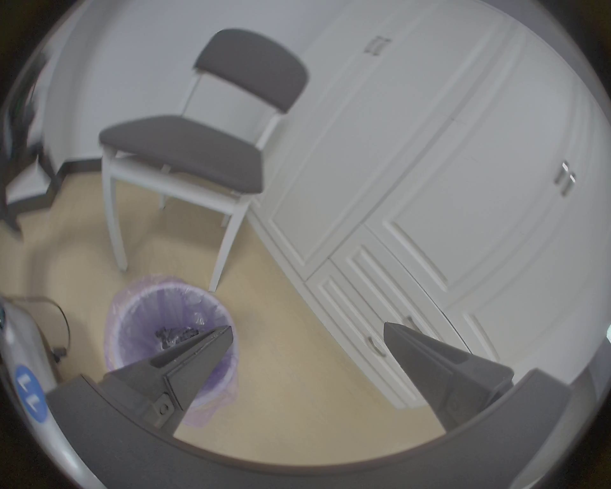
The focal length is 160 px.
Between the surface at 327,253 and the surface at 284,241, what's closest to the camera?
the surface at 327,253
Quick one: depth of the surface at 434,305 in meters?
about 0.422m
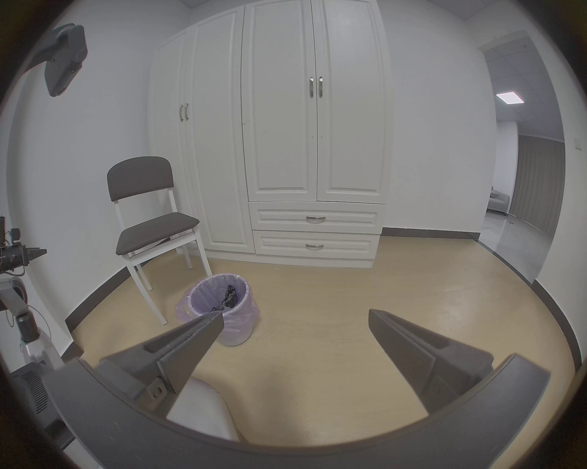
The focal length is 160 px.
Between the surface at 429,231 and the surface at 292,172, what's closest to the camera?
the surface at 292,172
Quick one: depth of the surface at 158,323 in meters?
about 0.591m
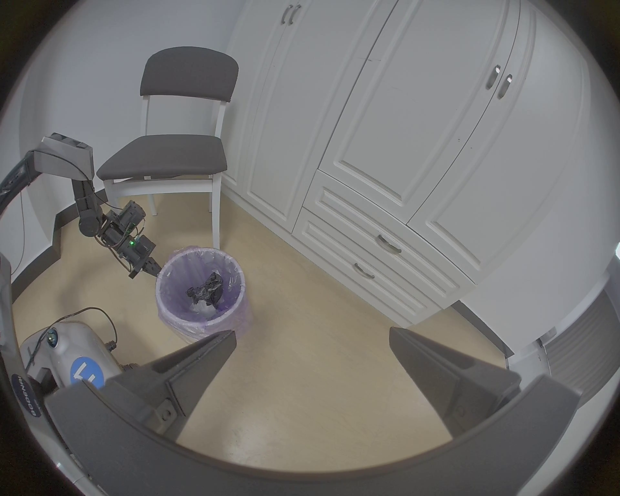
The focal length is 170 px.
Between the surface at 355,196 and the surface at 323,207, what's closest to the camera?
the surface at 355,196
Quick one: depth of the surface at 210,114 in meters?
about 0.867m
